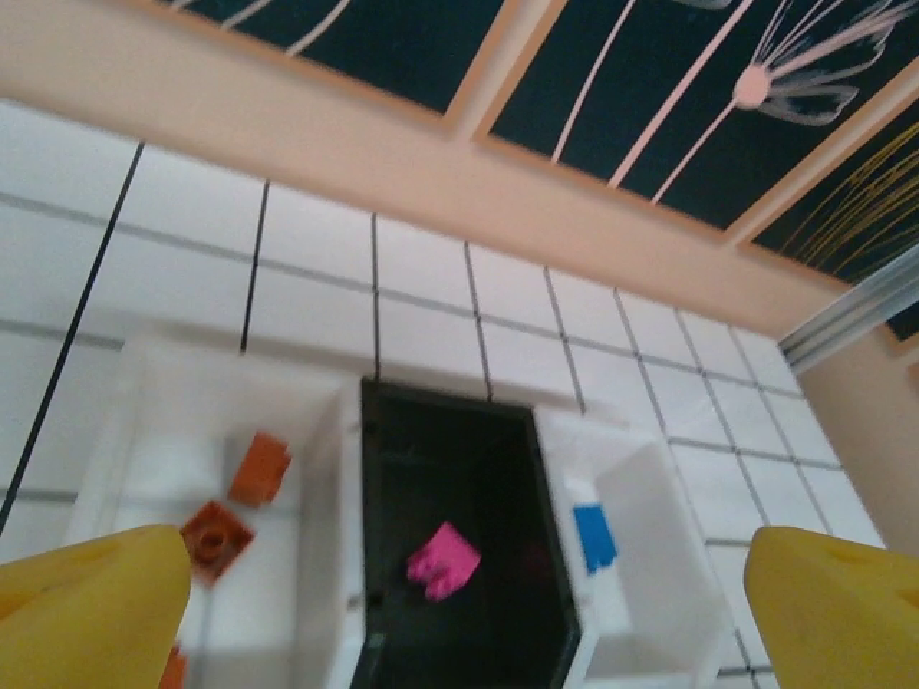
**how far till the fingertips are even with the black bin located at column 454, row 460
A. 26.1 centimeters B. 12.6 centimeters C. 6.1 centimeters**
A. 26.1 centimeters

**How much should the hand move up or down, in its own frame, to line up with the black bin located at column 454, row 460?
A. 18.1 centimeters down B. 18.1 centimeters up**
A. 18.1 centimeters down

